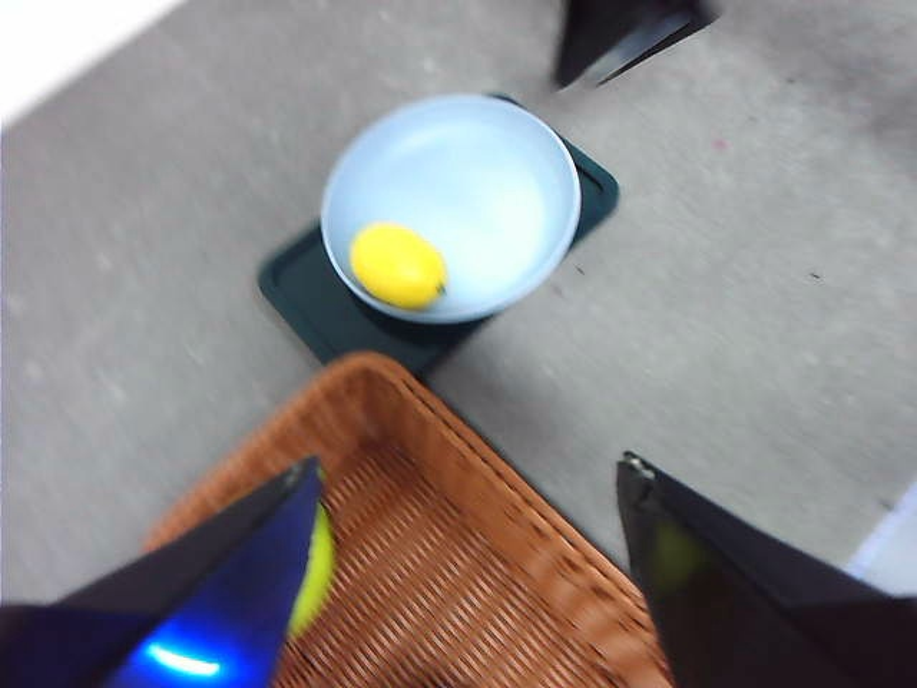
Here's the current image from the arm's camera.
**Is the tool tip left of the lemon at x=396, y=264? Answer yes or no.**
no

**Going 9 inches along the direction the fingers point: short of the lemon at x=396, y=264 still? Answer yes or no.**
yes

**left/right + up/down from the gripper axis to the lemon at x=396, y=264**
To line the gripper up with the lemon at x=396, y=264 in its own frame, it should move 5.2 centimeters to the left and 3.6 centimeters down.

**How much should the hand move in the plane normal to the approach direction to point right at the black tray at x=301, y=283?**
The in-plane displacement from the gripper axis to the black tray at x=301, y=283 amounts to 13.6 centimeters to the left and 6.6 centimeters down.

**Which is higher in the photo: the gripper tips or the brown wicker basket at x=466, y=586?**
In the photo, the gripper tips appear higher than the brown wicker basket at x=466, y=586.

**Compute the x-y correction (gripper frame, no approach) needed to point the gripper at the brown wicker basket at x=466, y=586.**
It's 0.2 centimeters to the left and 21.0 centimeters down.

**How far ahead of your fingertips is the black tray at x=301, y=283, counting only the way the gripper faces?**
Roughly 39.7 centimeters ahead of the tips.

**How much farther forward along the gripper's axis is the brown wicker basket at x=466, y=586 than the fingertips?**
The brown wicker basket at x=466, y=586: 21.1 centimeters.

